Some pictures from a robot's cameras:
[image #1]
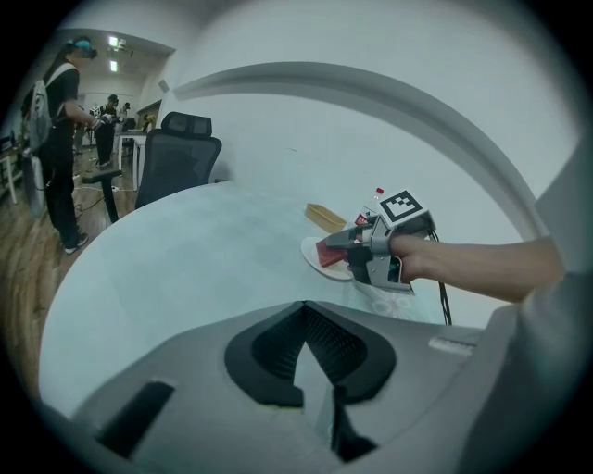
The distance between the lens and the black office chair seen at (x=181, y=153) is 0.703 metres.
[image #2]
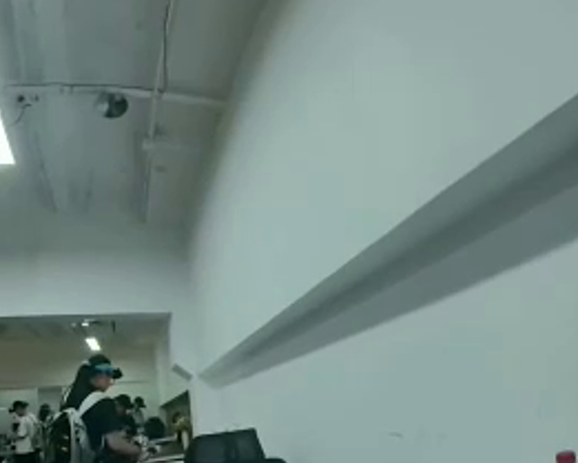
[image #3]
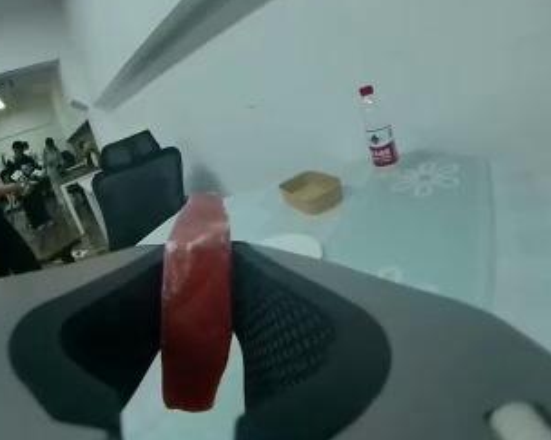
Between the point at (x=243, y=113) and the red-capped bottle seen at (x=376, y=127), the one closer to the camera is the red-capped bottle seen at (x=376, y=127).
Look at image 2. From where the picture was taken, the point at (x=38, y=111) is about 2.216 metres away.
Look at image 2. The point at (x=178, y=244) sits 3.478 metres from the camera.
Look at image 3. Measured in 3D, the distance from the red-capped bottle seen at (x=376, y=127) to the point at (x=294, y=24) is 0.446 metres.
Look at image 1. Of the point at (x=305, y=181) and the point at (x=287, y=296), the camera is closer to the point at (x=287, y=296).
